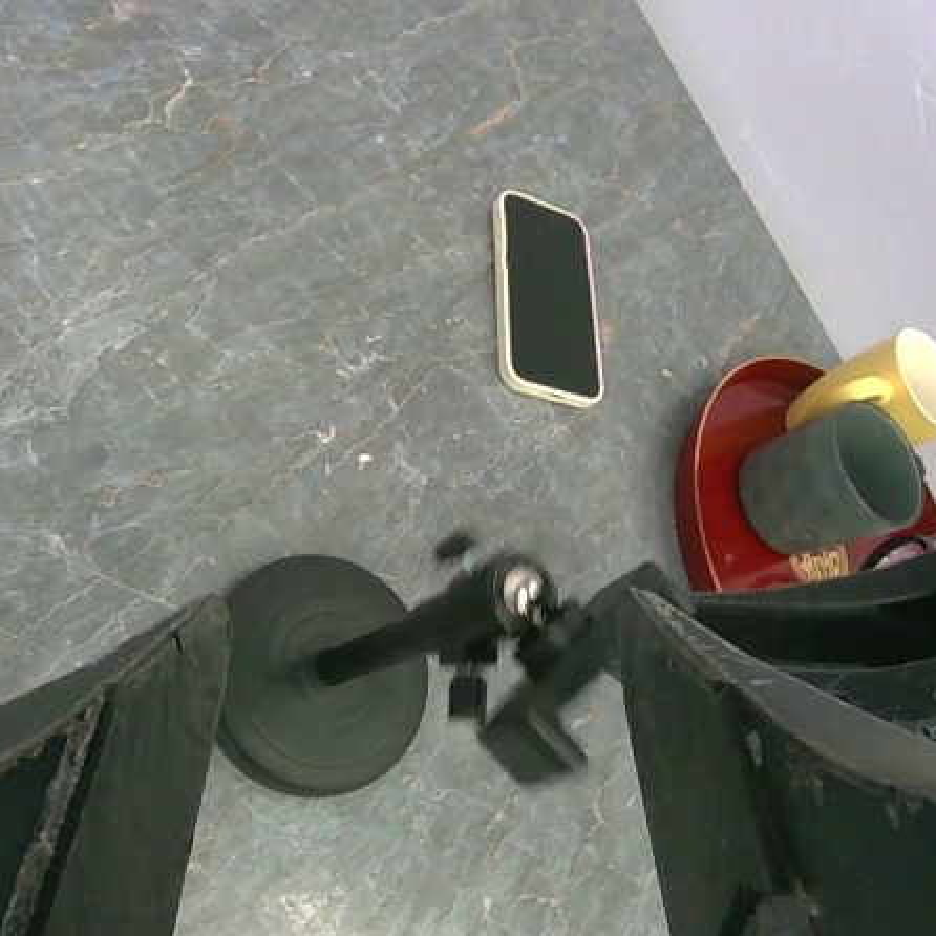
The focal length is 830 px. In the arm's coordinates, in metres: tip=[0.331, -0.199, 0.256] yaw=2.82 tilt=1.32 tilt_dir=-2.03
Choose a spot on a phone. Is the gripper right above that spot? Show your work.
Phone: pixel (542, 261)
Where the gripper would land: (160, 753)
Offset right in the image ≈ 0.208 m
Offset up in the image ≈ 0.327 m
Image right, in the arm's axes = (cos(yaw), sin(yaw)) = (cos(2.82), sin(2.82)) = (-0.949, 0.316)
Image up, in the arm's axes = (-sin(yaw), cos(yaw)) = (-0.316, -0.949)
Move = offset right * image right + offset up * image up = 0.208 * (-0.949, 0.316) + 0.327 * (-0.316, -0.949) = (-0.301, -0.245) m
Target = tip + move = (0.331, -0.199) + (-0.301, -0.245) = (0.030, -0.444) m
Length of the move = sqrt((-0.301)^2 + (-0.245)^2) = 0.388 m
Lined up (within 0.02 m)? 0.388 >= 0.02, so no
